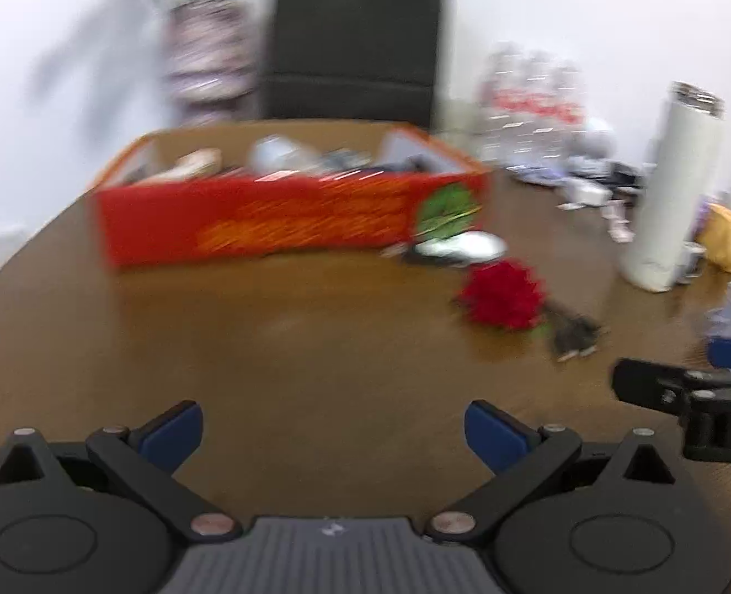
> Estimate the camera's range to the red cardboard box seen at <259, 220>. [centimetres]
about 30.2 cm
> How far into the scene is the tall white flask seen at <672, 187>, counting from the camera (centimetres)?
about 30.2 cm
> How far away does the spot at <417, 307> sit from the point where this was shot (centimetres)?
about 28.9 cm
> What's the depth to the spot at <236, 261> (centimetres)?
about 31.8 cm
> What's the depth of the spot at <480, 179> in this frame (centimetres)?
about 34.1 cm
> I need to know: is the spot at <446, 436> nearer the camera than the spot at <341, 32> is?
yep
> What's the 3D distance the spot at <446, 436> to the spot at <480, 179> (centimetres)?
about 23.3 cm
